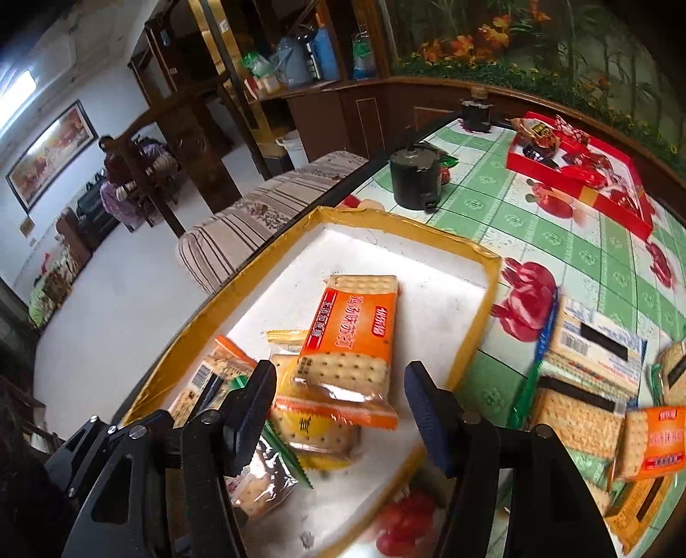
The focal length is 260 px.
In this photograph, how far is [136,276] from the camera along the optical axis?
6.007ft

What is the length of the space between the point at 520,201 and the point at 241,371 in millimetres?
350

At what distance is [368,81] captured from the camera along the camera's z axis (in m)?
1.002

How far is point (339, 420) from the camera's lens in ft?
0.442

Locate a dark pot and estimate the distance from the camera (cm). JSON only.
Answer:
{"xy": [416, 180], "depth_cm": 24.7}

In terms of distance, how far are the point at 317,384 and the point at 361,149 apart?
4.789 ft

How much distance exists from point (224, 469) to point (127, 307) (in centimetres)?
228.6

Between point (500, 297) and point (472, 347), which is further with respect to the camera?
point (500, 297)

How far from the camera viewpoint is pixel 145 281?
68.34 inches

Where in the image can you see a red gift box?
[578,171]

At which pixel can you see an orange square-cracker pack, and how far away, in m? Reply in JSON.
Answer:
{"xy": [347, 356], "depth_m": 0.152}

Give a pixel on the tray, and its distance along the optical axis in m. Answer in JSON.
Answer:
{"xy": [407, 223], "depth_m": 0.201}

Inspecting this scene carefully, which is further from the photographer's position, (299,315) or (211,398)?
(299,315)

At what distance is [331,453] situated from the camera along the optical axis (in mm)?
142

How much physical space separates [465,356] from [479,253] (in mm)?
81

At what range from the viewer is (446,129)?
39.6cm

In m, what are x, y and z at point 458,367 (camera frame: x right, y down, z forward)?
(0.067, 0.040, 0.133)

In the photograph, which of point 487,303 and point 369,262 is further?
point 369,262

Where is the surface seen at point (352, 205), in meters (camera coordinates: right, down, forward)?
(0.015, -0.105, 0.295)

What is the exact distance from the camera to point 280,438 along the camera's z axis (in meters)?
0.149

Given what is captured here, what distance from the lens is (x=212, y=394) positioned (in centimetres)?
17.6
